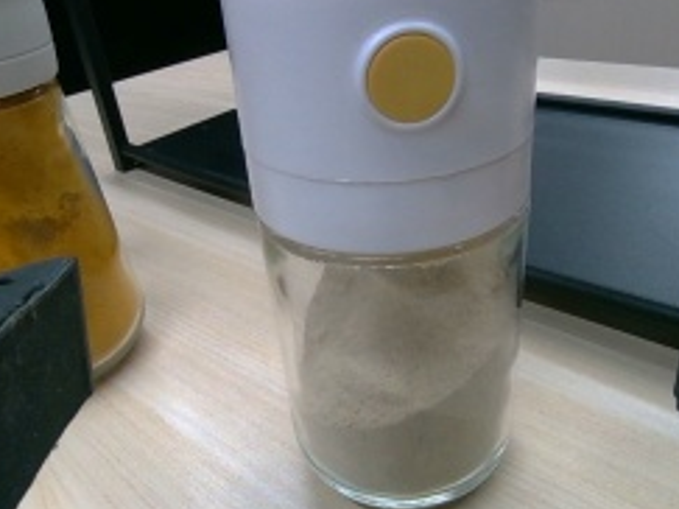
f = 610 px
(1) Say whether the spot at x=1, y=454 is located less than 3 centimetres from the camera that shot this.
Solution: No
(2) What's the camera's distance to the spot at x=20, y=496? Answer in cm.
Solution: Relative to the camera, the spot at x=20, y=496 sits at a depth of 7.3 centimetres.
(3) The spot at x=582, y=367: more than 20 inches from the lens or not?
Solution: No
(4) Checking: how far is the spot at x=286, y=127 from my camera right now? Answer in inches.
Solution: The camera sees the spot at x=286, y=127 at a depth of 4.6 inches.
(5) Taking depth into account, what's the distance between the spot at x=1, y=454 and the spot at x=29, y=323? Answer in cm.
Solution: Going straight from the spot at x=1, y=454 to the spot at x=29, y=323 covers 1.5 centimetres.
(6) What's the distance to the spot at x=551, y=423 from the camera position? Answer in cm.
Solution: Looking through the camera, the spot at x=551, y=423 is about 19.9 centimetres away.
